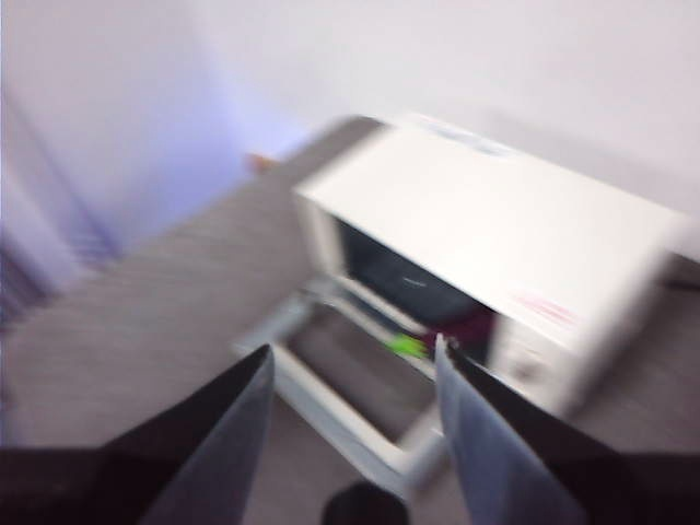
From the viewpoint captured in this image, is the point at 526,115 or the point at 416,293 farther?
the point at 526,115

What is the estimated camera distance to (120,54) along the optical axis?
1.226 metres

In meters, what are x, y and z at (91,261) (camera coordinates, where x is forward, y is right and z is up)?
(1.468, -0.792, -0.003)

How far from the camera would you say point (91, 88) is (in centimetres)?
122.7

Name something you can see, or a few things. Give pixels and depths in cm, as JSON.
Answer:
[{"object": "eggplant", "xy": [461, 327], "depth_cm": 53.1}, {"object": "oven", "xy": [493, 263], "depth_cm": 46.8}]

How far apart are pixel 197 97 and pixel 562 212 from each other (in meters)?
1.198

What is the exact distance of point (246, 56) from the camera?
1.216m

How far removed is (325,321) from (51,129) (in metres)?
0.970

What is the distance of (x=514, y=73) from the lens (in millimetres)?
694

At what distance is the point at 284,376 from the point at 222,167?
3.703 ft

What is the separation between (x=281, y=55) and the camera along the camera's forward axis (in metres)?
1.102

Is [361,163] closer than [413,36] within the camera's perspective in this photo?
Yes

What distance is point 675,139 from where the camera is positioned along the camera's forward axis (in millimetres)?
593

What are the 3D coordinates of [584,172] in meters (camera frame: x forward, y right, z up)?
(0.714, 0.325, 0.128)

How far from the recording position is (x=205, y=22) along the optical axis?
1.260 meters

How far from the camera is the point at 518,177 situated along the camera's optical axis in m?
0.543

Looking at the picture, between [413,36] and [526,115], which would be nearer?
[526,115]

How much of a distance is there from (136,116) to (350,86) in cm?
67.6
